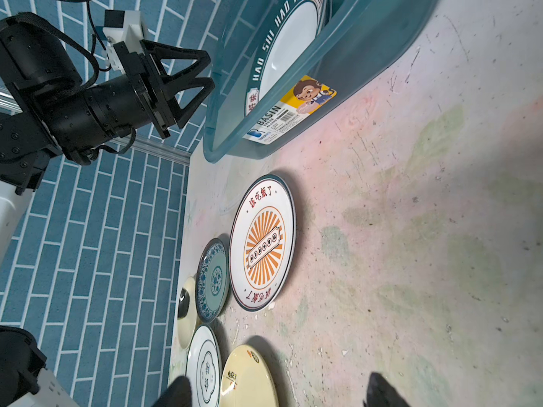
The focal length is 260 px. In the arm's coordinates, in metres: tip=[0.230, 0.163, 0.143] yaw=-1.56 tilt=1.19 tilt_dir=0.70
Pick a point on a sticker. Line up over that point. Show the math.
Sticker: pixel (288, 114)
Where the gripper would land: (453, 364)
Gap right in the image ≈ -0.097 m
Gap up in the image ≈ 0.234 m
Image right, in the arm's axes = (cos(yaw), sin(yaw)) = (cos(-1.56), sin(-1.56)) = (0.011, -1.000)
Image up, in the arm's axes = (-sin(yaw), cos(yaw)) = (1.000, 0.011)
Move = gap right × image right + gap up × image up = -0.097 × (0.011, -1.000) + 0.234 × (1.000, 0.011) = (0.233, 0.100) m
New position = tip + move = (0.230, 0.163) + (0.233, 0.100) = (0.463, 0.263) m
Length of the move = √(0.233² + 0.100²) = 0.254 m
Lined up already (within 0.02 m)? 0.254 ≥ 0.02, so no
